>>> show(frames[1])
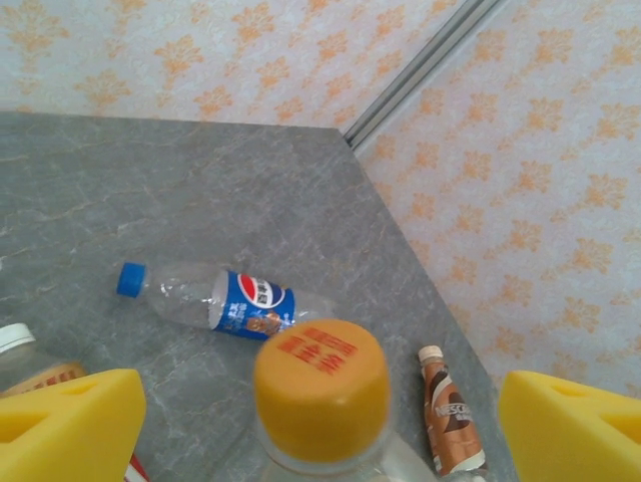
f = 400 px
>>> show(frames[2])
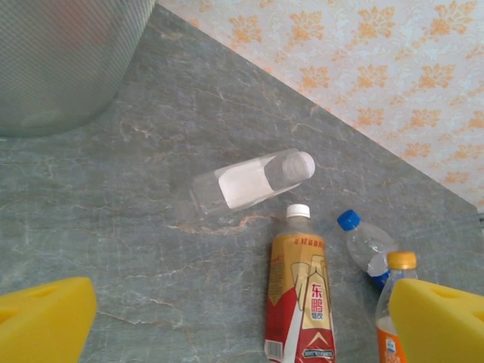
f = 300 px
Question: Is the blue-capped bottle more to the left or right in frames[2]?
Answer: right

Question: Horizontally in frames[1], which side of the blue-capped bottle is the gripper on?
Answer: right

